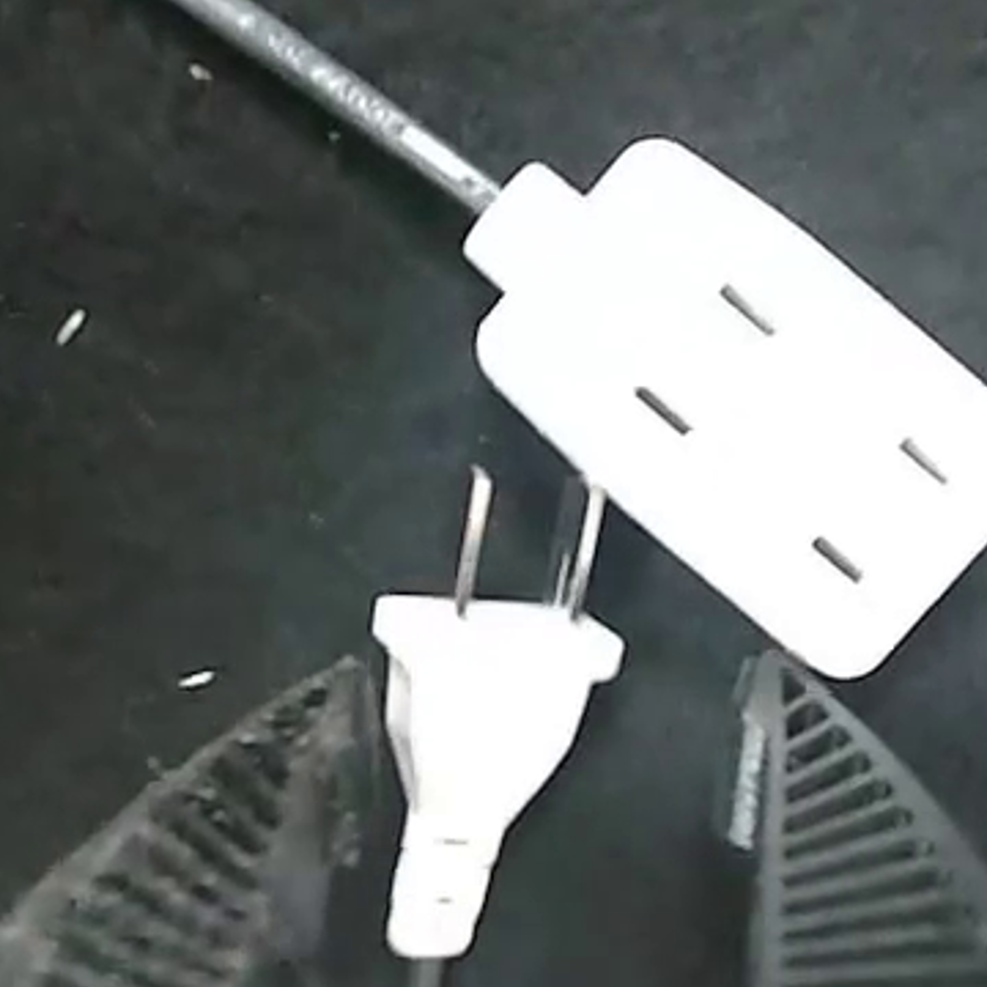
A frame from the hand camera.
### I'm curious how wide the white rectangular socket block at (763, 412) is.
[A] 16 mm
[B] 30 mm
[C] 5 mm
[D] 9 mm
[B] 30 mm

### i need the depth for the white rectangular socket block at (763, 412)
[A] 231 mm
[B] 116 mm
[B] 116 mm

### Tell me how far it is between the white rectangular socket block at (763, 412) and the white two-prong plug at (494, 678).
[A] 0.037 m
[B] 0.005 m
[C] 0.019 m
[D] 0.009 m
[A] 0.037 m

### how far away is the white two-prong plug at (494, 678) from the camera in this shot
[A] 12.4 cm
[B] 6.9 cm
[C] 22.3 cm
[A] 12.4 cm

